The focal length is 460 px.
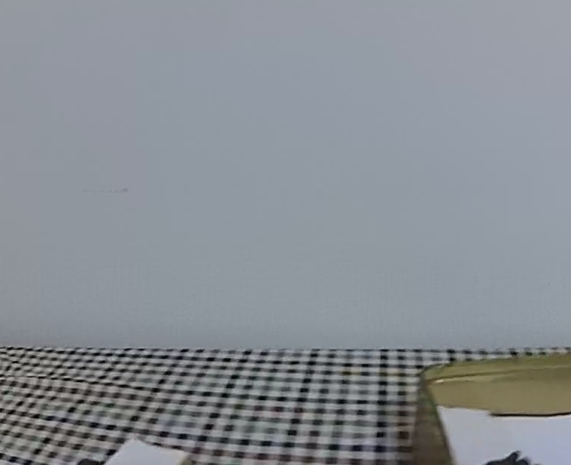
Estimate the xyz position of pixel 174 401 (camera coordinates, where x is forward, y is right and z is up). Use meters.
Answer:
(0.289, -0.076, -0.111)

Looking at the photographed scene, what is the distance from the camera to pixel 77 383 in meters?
0.32

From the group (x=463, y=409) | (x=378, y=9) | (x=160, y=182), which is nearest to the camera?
(x=463, y=409)

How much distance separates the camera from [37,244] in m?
0.39

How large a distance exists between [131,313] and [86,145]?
0.15 meters

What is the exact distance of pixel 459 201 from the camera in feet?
1.06

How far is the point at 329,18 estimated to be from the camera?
0.30 metres

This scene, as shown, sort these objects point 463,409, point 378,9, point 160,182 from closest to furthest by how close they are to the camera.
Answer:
point 463,409
point 378,9
point 160,182

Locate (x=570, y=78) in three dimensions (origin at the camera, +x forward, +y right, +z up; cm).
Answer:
(27.9, 20.4, 12.4)

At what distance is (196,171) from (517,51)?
253 mm

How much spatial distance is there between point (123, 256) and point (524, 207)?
1.066ft

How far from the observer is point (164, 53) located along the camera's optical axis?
32.4cm

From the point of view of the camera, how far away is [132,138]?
1.139 ft

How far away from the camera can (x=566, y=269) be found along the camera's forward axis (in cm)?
32.1

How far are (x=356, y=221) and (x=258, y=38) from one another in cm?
15.3

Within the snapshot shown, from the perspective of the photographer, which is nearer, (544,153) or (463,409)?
(463,409)

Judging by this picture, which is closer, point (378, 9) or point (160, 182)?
point (378, 9)

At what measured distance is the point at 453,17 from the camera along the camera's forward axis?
284mm

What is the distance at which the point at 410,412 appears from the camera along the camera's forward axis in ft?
0.87

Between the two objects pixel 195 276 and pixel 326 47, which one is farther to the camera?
pixel 195 276

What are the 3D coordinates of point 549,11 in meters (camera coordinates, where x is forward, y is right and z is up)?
(0.267, 0.184, 0.170)

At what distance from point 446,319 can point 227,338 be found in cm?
18.1

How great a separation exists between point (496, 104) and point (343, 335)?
21.5 cm
